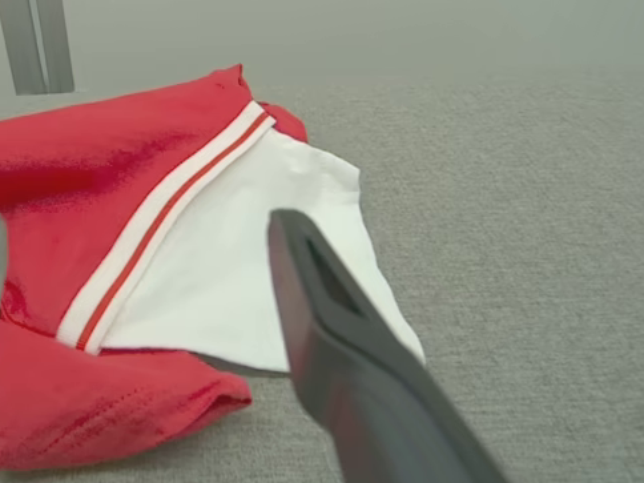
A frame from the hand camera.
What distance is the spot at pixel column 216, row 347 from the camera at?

250 mm

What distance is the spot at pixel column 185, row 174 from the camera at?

294 mm

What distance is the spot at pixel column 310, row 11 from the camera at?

764 mm

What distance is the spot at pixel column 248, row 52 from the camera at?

776 mm

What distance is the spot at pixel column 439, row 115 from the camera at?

444 mm

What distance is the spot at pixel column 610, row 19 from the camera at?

840 mm

